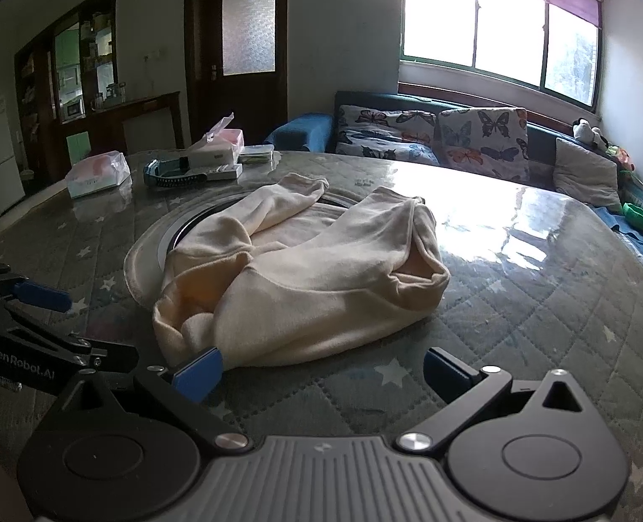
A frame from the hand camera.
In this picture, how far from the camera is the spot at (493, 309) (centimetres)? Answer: 25.1 centimetres.
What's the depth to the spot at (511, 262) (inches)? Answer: 12.5 inches.
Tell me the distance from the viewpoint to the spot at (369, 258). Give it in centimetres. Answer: 27.3 centimetres.
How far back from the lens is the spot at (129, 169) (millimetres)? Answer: 610 millimetres.
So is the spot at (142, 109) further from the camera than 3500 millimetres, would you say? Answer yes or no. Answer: No.
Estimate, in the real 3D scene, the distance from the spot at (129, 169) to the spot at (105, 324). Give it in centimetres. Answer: 53.5 centimetres.
